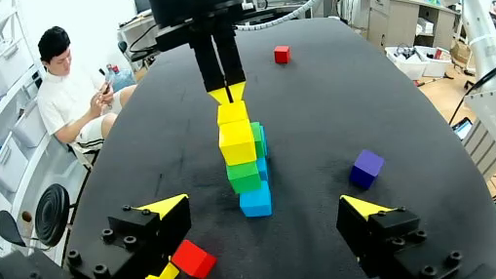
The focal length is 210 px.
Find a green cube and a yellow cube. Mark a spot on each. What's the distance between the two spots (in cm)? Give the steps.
Green cube: at (246, 179), depth ≈ 19.7 cm
Yellow cube: at (237, 143), depth ≈ 18.6 cm
Gap in the image plane ≈ 3.8 cm
Depth gap = 19.7 − 18.6 = 1.1 cm
Distance = √(gap in the image plane² + depth gap²) = √(3.8² + 1.1²) = 4.0 cm
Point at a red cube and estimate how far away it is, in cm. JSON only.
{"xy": [191, 259], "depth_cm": 16.1}
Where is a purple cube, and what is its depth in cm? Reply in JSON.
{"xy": [368, 163], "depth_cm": 21.5}
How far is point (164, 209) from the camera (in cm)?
8.4
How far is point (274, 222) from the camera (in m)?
0.212
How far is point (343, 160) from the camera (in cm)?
25.8
